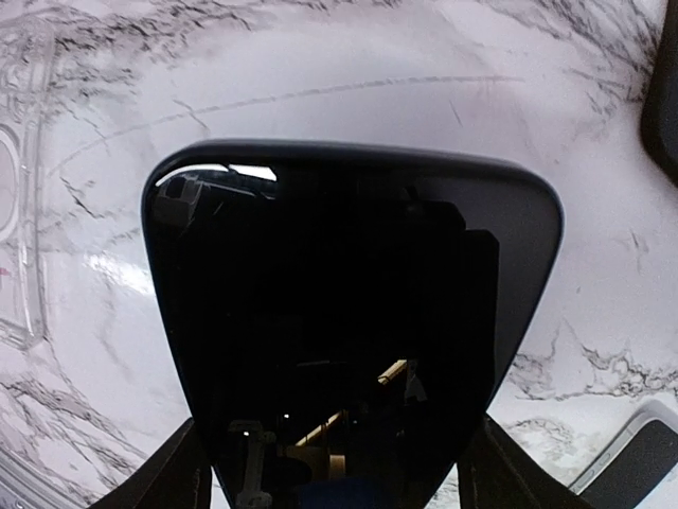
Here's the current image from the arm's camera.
If you measured straight from the spot at (56,199) to the spot at (601,224) with a ruler, what would you get? 0.217 m
So how far away from us is the spot at (27,344) in this picture? 0.137 m
Any idea how far the spot at (131,319) is from the spot at (110,383)? 0.038 m
Could you estimate how far the spot at (565,192) is from the camera? 0.111 m
